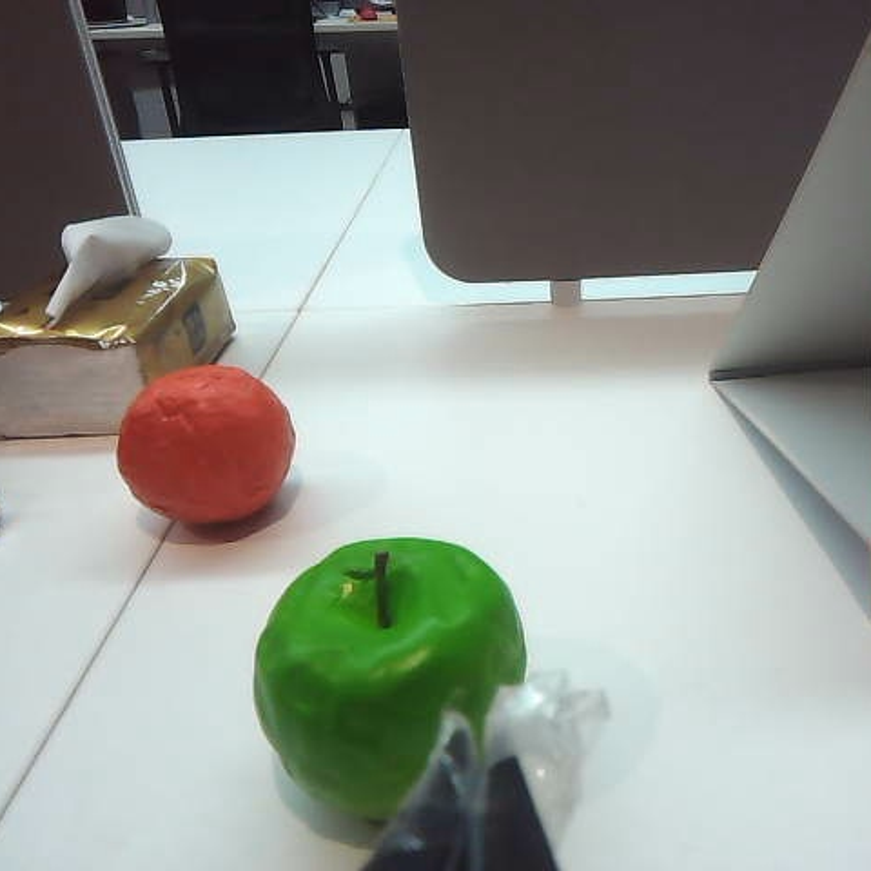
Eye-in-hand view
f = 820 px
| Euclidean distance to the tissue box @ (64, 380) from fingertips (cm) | 43.9 |
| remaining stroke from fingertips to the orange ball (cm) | 23.9 |
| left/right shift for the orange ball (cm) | left: 14.1 |
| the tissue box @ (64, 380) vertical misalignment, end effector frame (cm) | down: 10.9 |
